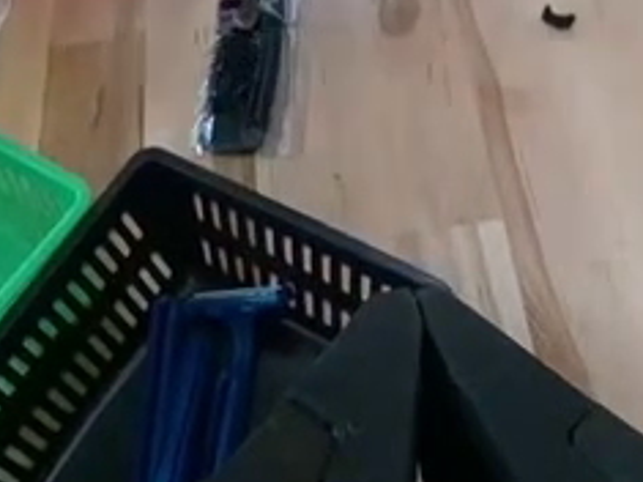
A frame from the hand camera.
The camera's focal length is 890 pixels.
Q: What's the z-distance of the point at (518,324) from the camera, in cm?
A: around 30.5 cm
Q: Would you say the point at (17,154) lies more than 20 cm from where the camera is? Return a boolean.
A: true
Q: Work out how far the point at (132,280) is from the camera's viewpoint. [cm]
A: around 29.7 cm
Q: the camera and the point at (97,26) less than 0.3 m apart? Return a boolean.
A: false
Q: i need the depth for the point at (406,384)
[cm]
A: around 8.0 cm
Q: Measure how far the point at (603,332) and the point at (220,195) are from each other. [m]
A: around 0.136 m
